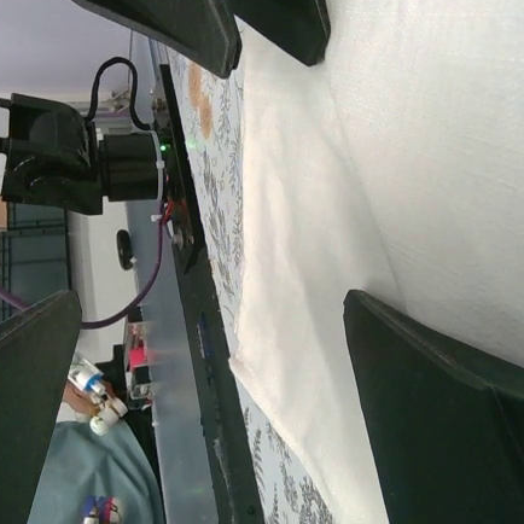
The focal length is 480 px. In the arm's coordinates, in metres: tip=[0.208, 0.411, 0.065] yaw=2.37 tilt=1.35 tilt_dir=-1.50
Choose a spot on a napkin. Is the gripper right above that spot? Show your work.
Napkin: at (432, 127)
Spot straight below the gripper: (347, 288)
Error right in the image ≈ 0.039 m
Error up in the image ≈ 0.052 m
Image right, in the arm's axes = (cos(yaw), sin(yaw)) = (cos(2.37), sin(2.37)) = (-0.717, 0.697)
Image up, in the arm's axes = (-sin(yaw), cos(yaw)) = (-0.697, -0.717)
Move = error right × image right + error up × image up = 0.039 × (-0.717, 0.697) + 0.052 × (-0.697, -0.717) = (-0.064, -0.010) m
New position = tip + move = (0.208, 0.411) + (-0.064, -0.010) = (0.144, 0.401) m
Distance to move = √((-0.064)² + (-0.010)²) = 0.065 m
Lined up (within 0.02 m)? 0.065 ≥ 0.02, so no
